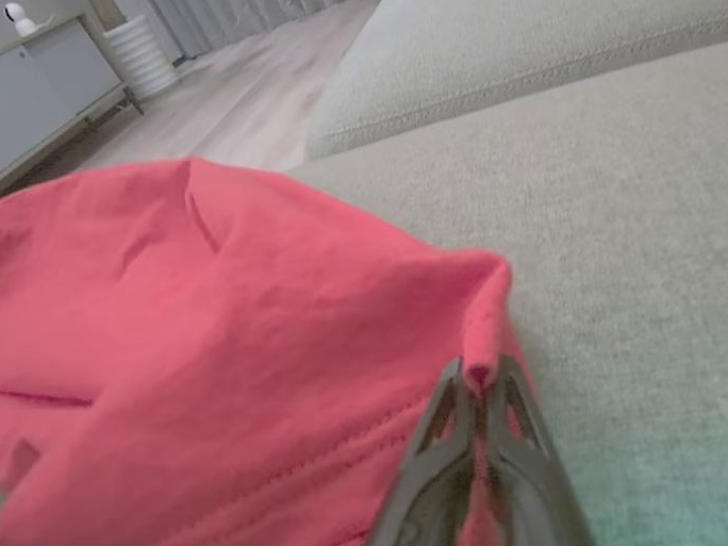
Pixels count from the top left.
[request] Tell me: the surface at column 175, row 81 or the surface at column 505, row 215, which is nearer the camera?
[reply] That would be the surface at column 505, row 215.
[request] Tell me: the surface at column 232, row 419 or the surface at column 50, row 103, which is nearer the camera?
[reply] That would be the surface at column 232, row 419.
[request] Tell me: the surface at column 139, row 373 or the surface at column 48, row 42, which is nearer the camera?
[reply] That would be the surface at column 139, row 373.
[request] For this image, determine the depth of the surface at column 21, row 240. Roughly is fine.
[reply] Approximately 307 millimeters.
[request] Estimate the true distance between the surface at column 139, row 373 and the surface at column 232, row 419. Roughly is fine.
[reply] About 23 millimeters apart.
